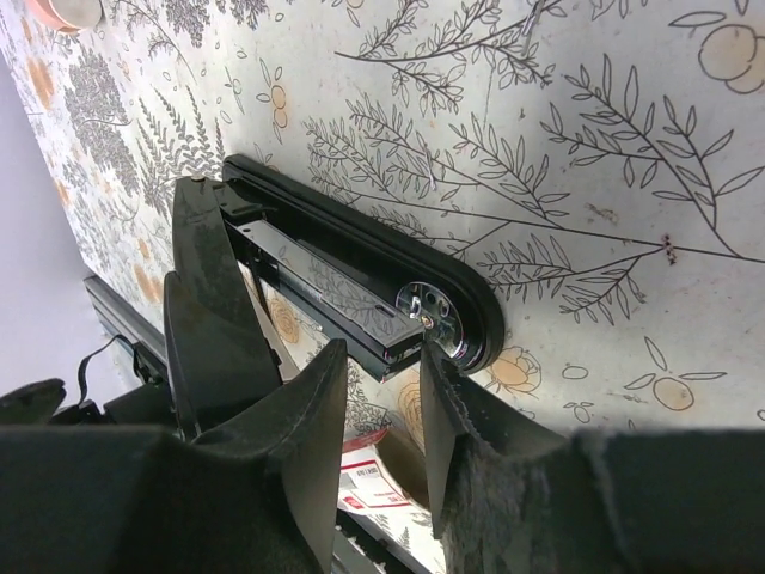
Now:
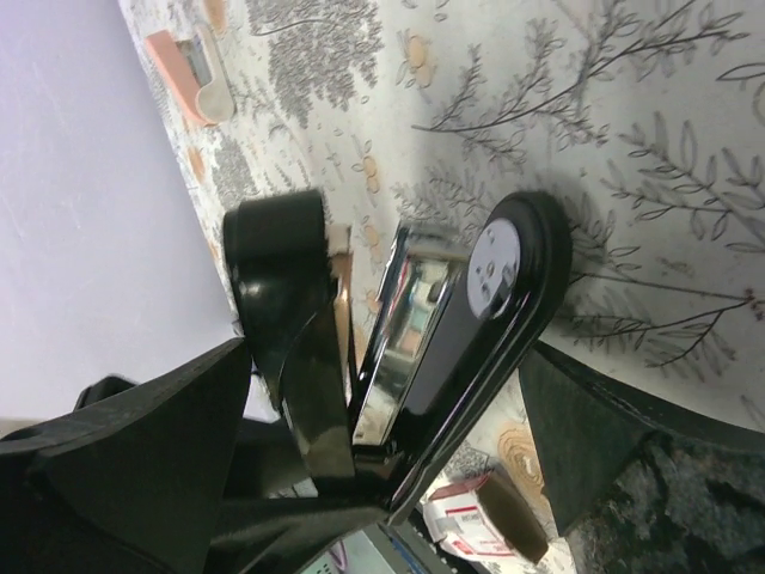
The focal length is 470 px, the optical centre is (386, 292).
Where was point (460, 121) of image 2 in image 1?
[393, 50]
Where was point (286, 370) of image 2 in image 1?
moved
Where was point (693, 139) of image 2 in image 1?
[638, 85]
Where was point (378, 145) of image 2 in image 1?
[291, 72]
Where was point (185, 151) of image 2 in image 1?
[25, 65]
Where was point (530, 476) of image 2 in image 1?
hidden
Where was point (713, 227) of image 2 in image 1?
[643, 175]
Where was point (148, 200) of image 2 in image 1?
out of view
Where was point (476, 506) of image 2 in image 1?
[374, 459]
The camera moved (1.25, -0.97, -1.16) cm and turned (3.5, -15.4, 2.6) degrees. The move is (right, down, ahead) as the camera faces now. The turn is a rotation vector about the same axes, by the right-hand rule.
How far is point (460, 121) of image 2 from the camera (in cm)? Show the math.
In image 1: (393, 50)
Lens distortion: small
With the camera's turn undone = (393, 50) rotated by (-3.5, 15.4, -2.6) degrees = (510, 74)
Parallax in x = 510 - 460 = 50 px
Pixels from centre = 510 - 386 = 124 px
Depth = (focal length * move right - pixels from centre * move ahead) / parallax = (470 * 1.25 - 124 * (-1.16)) / 50 = (587.5 - (-143.84)) / 50 = 731.34 / 50 = 14.6 cm
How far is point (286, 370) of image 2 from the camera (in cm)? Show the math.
In image 1: it moved, so can't triangulate
Depth by eye ≈ 13.1 cm
